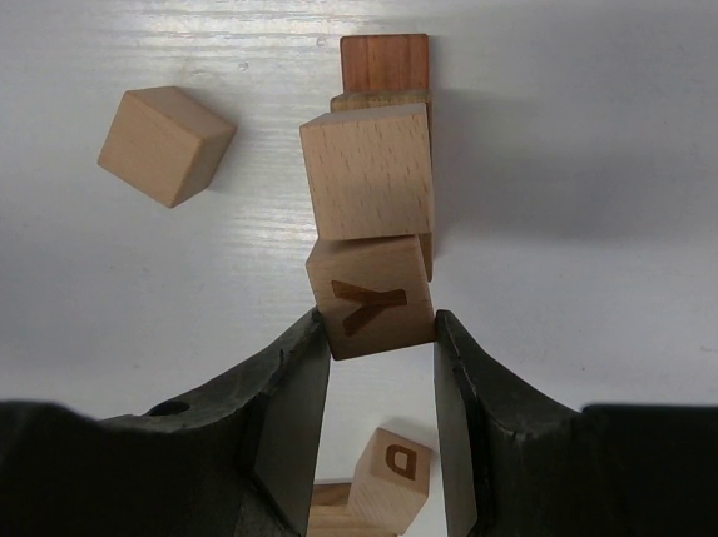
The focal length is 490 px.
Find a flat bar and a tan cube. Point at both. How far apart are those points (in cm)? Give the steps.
Flat bar: at (346, 516), depth ≈ 25.0 cm
Tan cube: at (164, 145), depth ≈ 16.8 cm
Difference in the image plane ≈ 17.8 cm
Depth difference = 25.0 - 16.8 = 8.2 cm
Distance = √(difference in the image plane² + depth difference²) = √(17.8² + 8.2²) = 19.6 cm
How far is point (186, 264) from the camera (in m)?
0.218
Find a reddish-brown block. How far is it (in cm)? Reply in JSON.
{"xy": [385, 63], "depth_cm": 16.6}
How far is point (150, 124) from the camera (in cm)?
16.5
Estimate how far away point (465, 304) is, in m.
0.215
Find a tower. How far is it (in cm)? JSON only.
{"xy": [367, 169], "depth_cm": 11.9}
